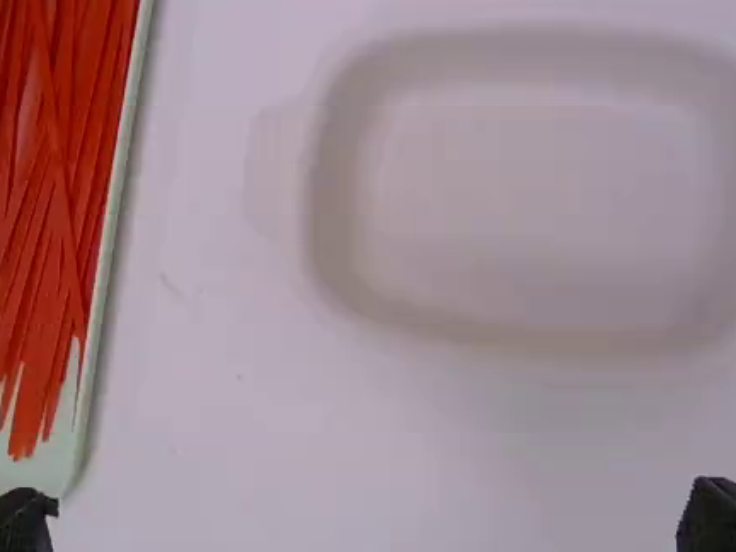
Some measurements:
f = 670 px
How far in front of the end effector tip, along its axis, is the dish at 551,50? Roughly 22.9 cm ahead of the tips.
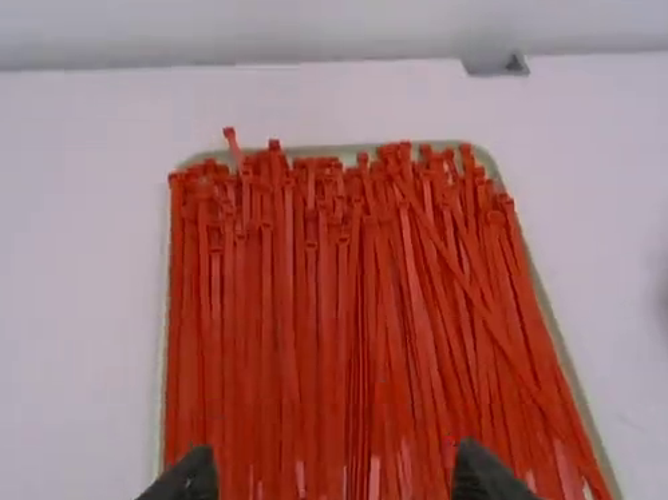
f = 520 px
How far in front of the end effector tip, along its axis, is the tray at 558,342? Roughly 22.7 cm ahead of the tips.
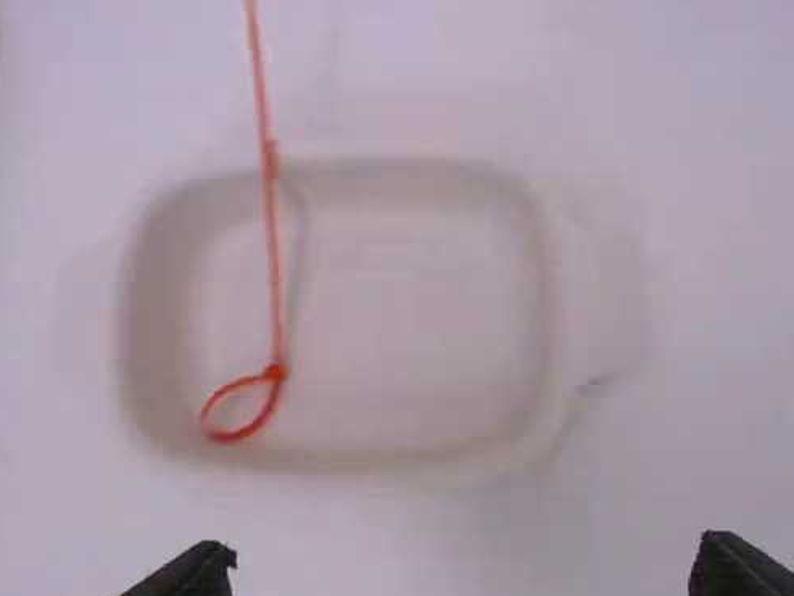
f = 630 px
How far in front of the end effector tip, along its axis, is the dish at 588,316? Roughly 15.9 cm ahead of the tips.
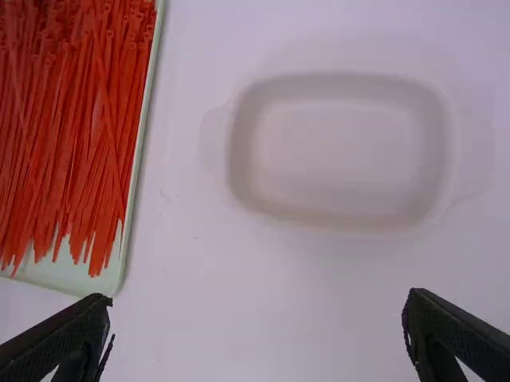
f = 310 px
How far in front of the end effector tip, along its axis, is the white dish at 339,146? Roughly 21.8 cm ahead of the tips.
